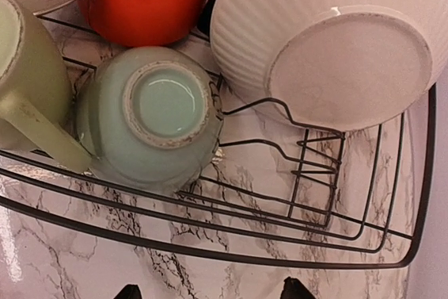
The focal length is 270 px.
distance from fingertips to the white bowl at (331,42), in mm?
144 millimetres.
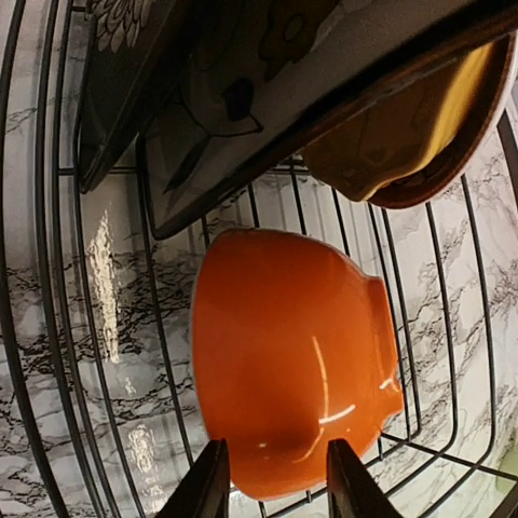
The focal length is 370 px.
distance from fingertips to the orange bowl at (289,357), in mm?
29 millimetres.
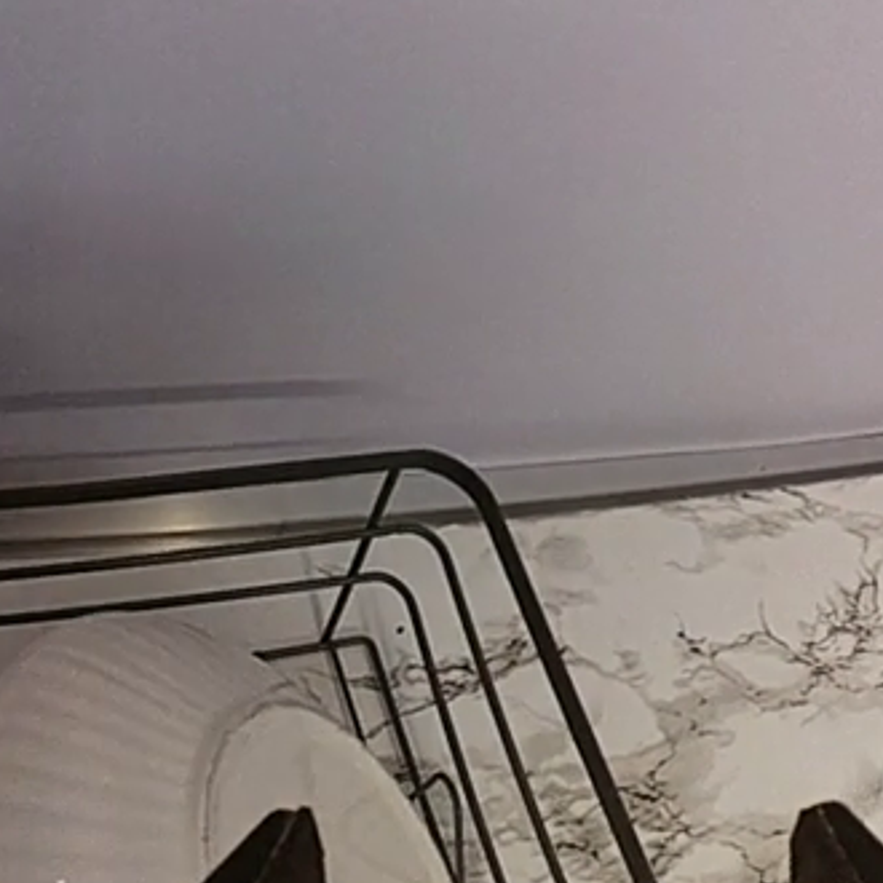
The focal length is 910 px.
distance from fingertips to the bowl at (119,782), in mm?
123 millimetres.
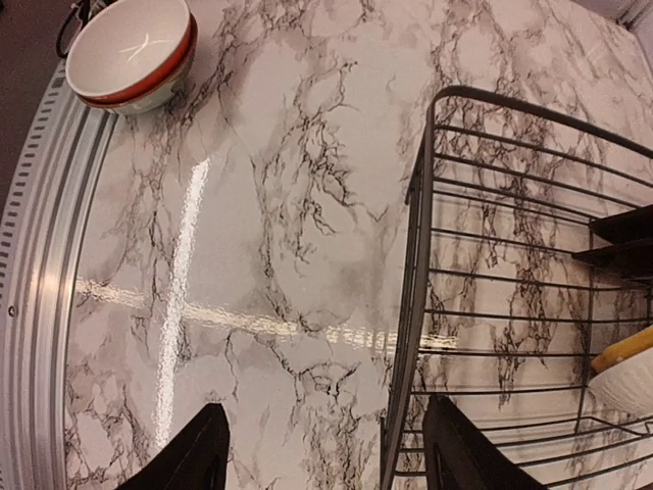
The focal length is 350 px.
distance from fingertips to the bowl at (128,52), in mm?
327 millimetres.
